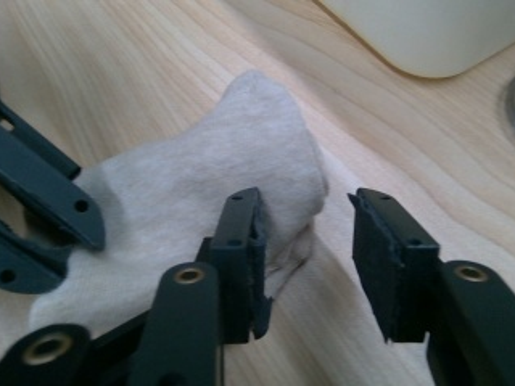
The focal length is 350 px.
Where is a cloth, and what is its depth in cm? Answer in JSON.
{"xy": [161, 188], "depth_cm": 10.0}
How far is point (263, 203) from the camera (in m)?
0.092
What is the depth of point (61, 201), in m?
0.085
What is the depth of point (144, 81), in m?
0.155
